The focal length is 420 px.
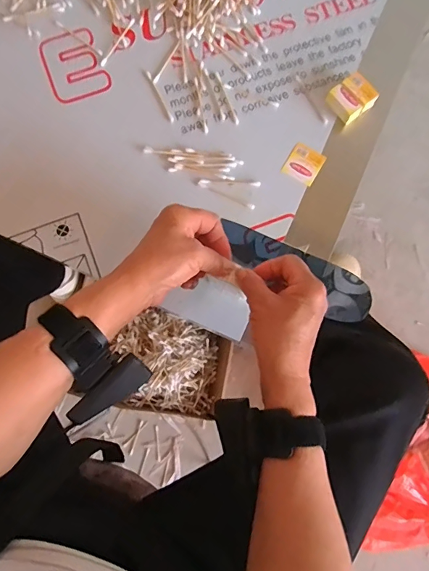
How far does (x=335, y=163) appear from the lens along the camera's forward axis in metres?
0.497

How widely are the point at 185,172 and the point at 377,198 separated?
635 mm

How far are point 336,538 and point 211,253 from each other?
0.777 feet

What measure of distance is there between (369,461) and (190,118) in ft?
1.393

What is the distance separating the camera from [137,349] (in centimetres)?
83.5

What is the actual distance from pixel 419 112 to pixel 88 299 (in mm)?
1014

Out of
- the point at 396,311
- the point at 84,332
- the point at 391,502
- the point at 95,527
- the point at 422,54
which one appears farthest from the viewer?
the point at 422,54

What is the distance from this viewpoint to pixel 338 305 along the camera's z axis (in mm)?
475

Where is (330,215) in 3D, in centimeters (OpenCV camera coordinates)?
(13.6, -8.2, 48.6)

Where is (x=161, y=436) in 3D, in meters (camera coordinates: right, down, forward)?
(-0.109, 0.314, 0.866)

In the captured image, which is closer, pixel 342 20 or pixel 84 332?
pixel 84 332

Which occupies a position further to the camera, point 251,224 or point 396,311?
point 396,311

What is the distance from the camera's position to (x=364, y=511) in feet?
1.327

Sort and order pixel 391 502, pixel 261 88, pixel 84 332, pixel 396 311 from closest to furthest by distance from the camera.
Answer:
pixel 84 332
pixel 261 88
pixel 391 502
pixel 396 311

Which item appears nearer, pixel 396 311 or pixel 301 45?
pixel 301 45

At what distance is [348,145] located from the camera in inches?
19.70

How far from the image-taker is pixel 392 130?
99.9 centimetres

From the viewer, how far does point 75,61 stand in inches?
20.07

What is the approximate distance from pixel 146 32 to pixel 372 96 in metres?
0.287

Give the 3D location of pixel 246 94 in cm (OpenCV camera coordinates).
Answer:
(4.0, -23.4, 50.9)

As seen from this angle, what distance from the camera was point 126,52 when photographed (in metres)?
0.511

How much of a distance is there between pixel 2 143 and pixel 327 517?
53.6cm

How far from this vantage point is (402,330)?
0.920 meters
